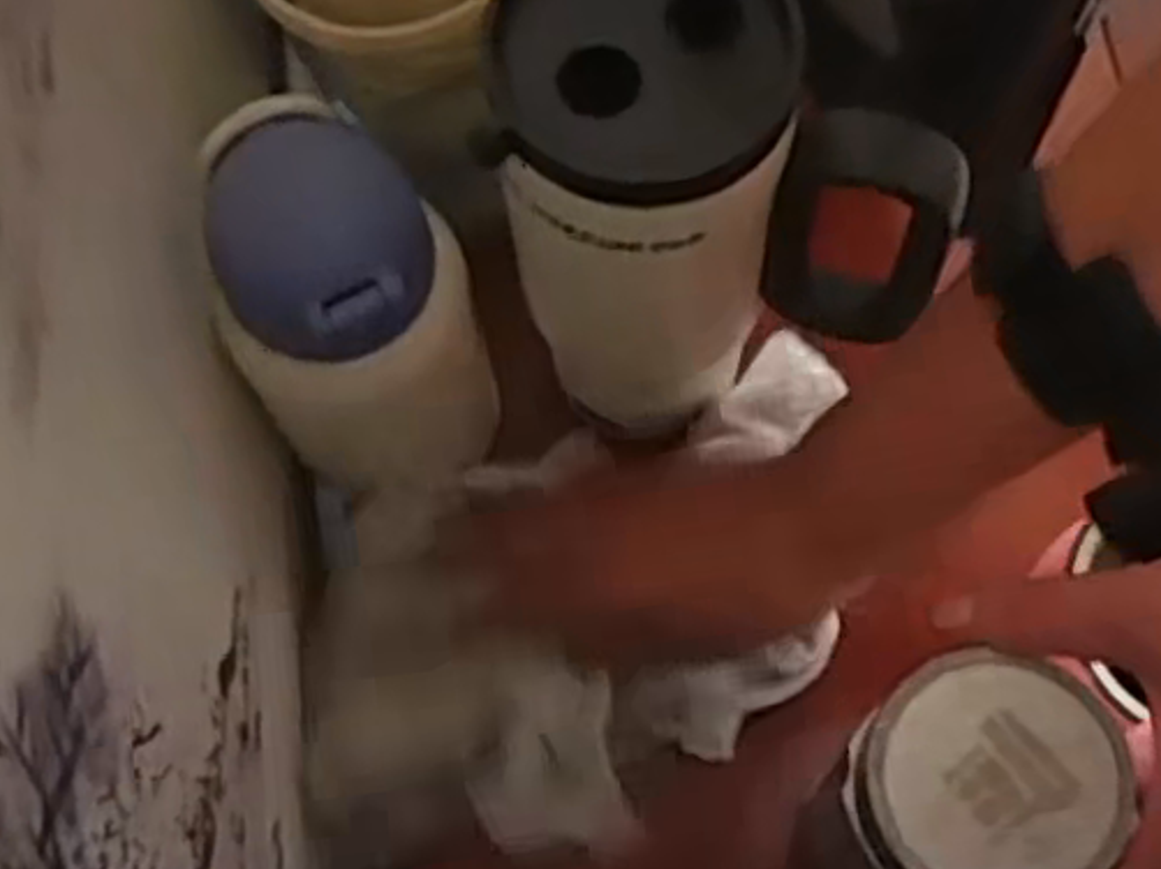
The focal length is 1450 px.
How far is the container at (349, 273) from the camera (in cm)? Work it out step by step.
Edges: (291, 96), (393, 494)
Real size: about 13.6 cm
Apparent size = sqrt((393 - 291)^2 + (494 - 96)^2) = 411 px
Depth = focal length * real size / apparent size = 1450 * 13.6 / 411 = 48.0 cm
